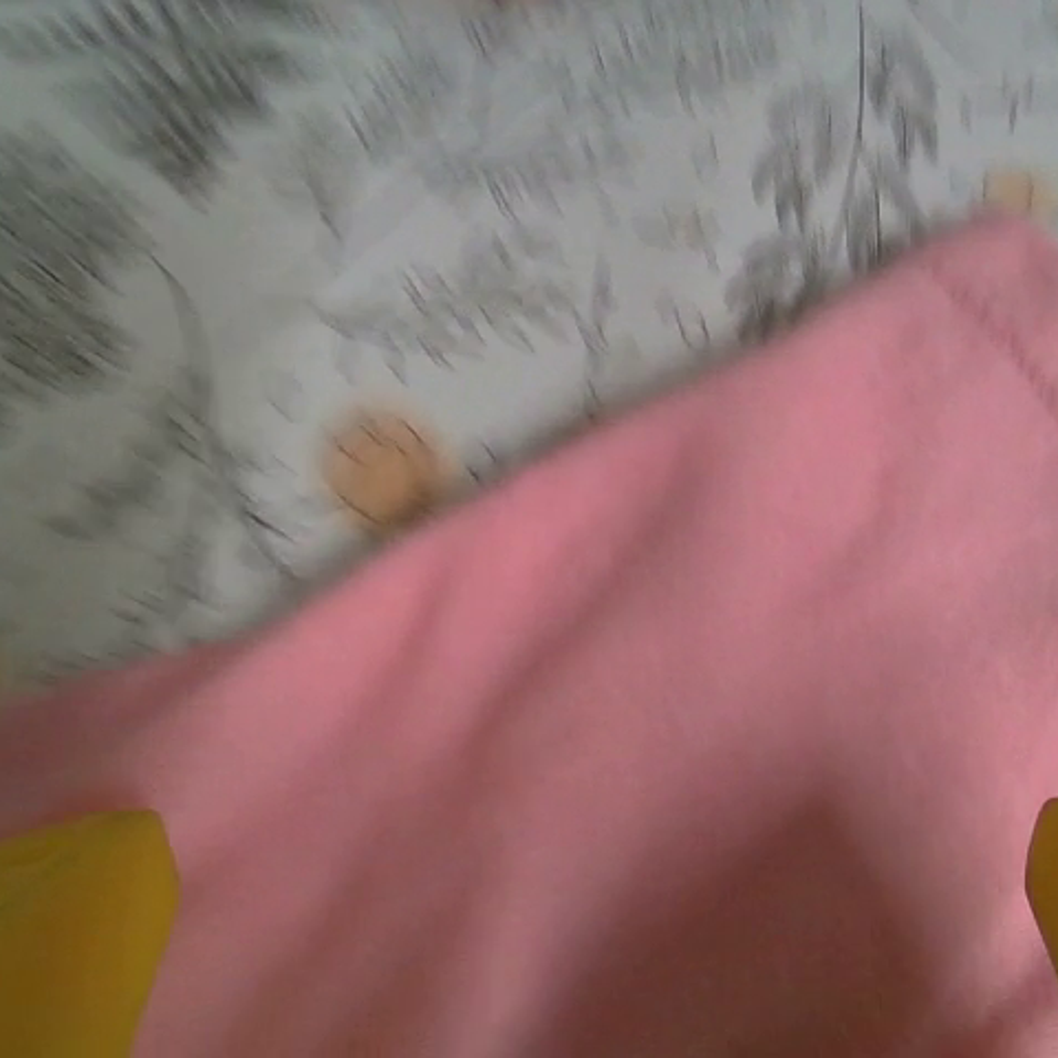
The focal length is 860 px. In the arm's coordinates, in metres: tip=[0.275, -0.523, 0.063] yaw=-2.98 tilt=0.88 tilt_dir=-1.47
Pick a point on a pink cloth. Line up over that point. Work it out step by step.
Pink cloth: at (752, 730)
Going straight down, the gripper lands at: (585, 860)
Gap right in the image ~ 0.025 m
Gap up in the image ~ 0.017 m
Image right, in the arm's axes = (cos(yaw), sin(yaw)) = (cos(-2.98), sin(-2.98)) = (-0.987, -0.161)
Image up, in the arm's axes = (-sin(yaw), cos(yaw)) = (0.161, -0.987)
Move = gap right * image right + gap up * image up = 0.025 * (-0.987, -0.161) + 0.017 * (0.161, -0.987) = (-0.022, -0.021) m
Target = tip + move = (0.275, -0.523) + (-0.022, -0.021) = (0.253, -0.544) m
Length of the move = sqrt((-0.022)**2 + (-0.021)**2) = 0.030 m
Lined up to begin with (within 0.02 m)? 0.030 >= 0.02, so no
